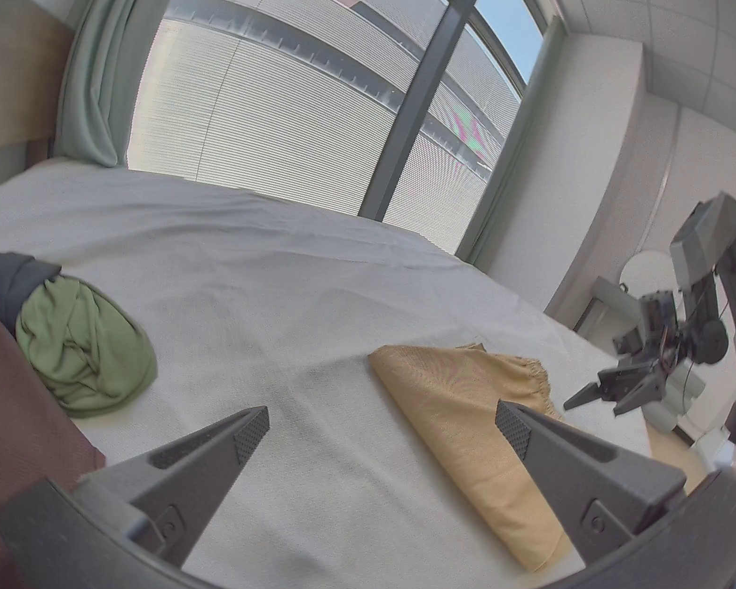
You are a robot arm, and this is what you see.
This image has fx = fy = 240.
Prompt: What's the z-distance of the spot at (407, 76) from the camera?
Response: Depth: 111.6 centimetres.

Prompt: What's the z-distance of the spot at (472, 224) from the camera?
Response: Depth: 187.3 centimetres.

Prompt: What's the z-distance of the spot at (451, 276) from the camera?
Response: Depth: 82.1 centimetres.

